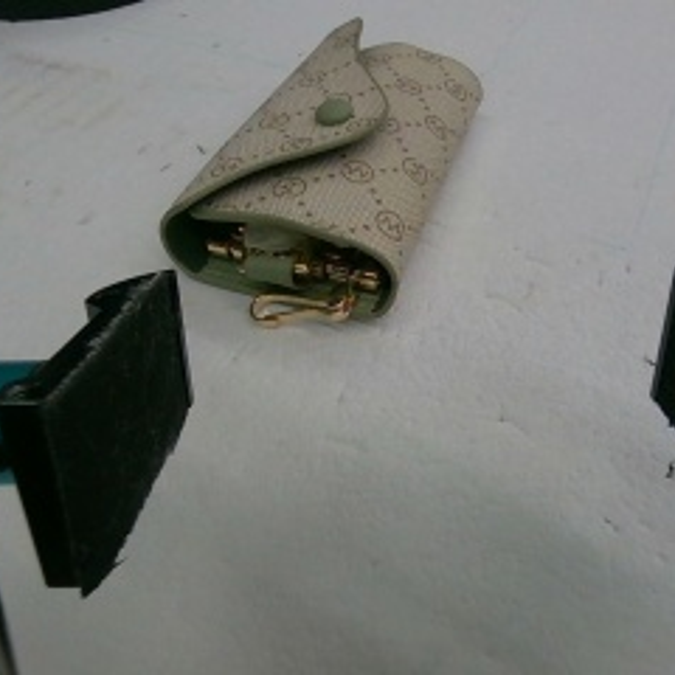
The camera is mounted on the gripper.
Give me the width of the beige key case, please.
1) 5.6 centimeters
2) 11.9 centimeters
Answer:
1)
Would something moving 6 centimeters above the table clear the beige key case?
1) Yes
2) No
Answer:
1)
